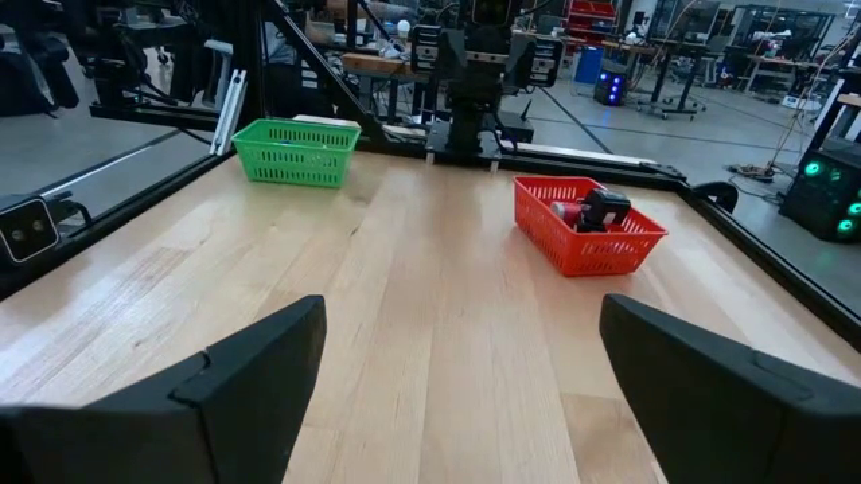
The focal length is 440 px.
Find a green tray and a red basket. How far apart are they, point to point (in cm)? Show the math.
Green tray: pixel (297, 151), depth ≈ 55.6 cm
Red basket: pixel (588, 222), depth ≈ 47.7 cm
Gap in the image plane ≈ 35.4 cm
Depth gap = 55.6 − 47.7 = 7.9 cm
Total distance = √(gap in the image plane² + depth gap²) = √(35.4² + 7.9²) = 36.3 cm
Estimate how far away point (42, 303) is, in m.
0.329
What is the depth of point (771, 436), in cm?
6.1
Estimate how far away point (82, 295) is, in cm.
34.2
